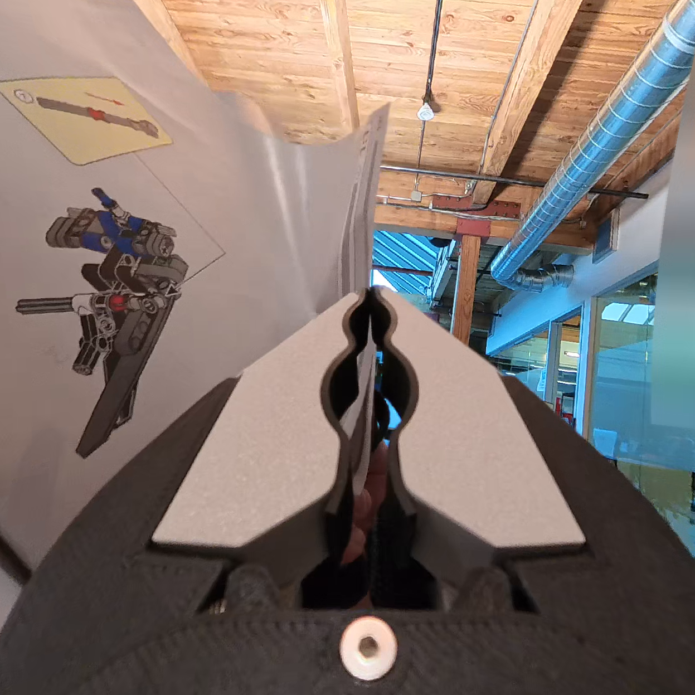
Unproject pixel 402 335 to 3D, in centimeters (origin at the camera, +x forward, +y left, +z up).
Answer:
(10.7, -1.4, 0.3)

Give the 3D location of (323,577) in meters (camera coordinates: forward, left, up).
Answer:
(0.205, 0.009, -0.103)

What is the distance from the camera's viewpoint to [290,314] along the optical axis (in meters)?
0.17

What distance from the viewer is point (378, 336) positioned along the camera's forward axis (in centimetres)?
12.4

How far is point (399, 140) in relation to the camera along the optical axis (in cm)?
411.5

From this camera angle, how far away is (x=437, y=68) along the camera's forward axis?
315.2 centimetres

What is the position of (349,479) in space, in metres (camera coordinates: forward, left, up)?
(0.078, -0.001, -0.022)

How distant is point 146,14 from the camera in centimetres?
290.0

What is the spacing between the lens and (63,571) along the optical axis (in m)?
0.06

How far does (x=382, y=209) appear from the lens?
15.404 feet

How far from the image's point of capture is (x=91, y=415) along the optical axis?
0.516 feet

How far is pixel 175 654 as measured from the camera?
1.99 inches
